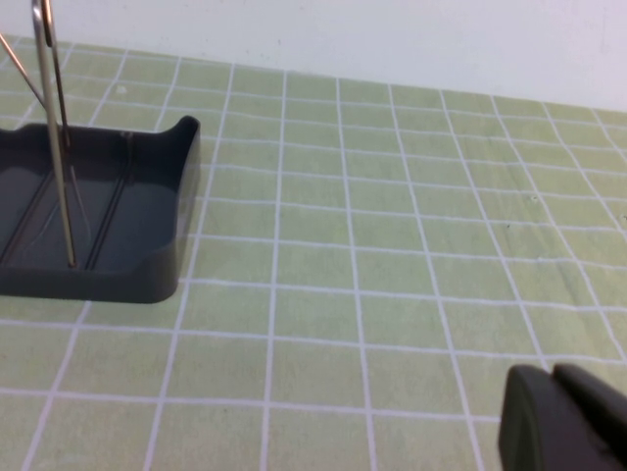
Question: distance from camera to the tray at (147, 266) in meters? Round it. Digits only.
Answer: 0.31

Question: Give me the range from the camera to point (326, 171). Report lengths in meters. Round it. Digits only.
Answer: 0.45

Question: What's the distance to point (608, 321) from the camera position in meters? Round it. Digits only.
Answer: 0.37

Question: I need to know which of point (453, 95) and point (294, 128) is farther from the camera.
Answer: point (453, 95)

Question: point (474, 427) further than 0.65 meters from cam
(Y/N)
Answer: N.

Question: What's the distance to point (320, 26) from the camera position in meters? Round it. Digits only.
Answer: 0.53

